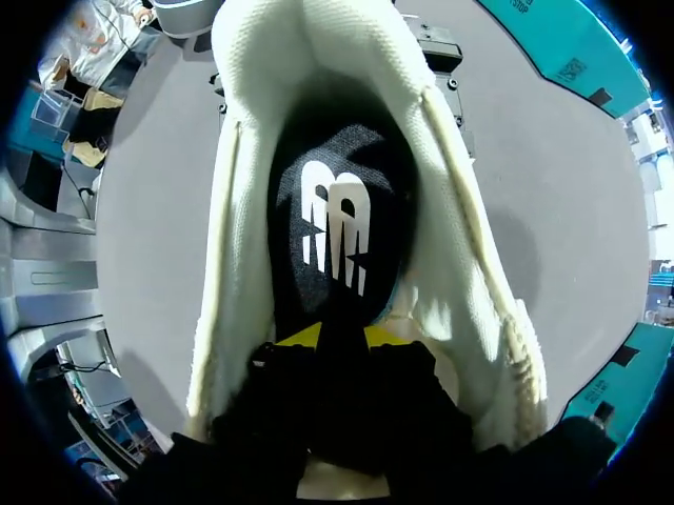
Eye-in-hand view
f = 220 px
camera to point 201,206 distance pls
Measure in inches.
5.9 inches.
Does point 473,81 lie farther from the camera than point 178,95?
No.
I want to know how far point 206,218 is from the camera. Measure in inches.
5.9 inches.
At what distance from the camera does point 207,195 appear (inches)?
5.9 inches.
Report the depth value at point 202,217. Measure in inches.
5.9 inches.
